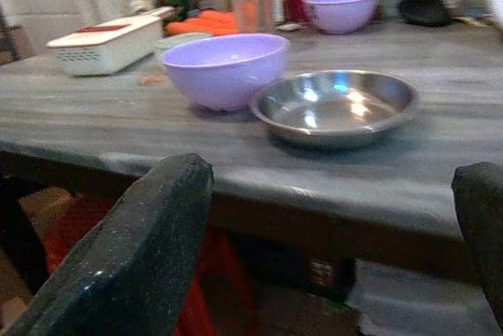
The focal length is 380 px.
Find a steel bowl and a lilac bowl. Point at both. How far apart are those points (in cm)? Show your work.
Steel bowl: pixel (335, 107), depth ≈ 38.5 cm
Lilac bowl: pixel (223, 70), depth ≈ 35.8 cm
Offset in the image plane ≈ 11.4 cm
Depth offset = 38.5 - 35.8 = 2.7 cm
Total distance = sqrt(offset in the image plane^2 + depth offset^2) = sqrt(11.4^2 + 2.7^2) = 11.7 cm
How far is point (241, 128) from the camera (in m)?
0.374
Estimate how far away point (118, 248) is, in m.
0.060
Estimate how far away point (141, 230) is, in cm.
6.4
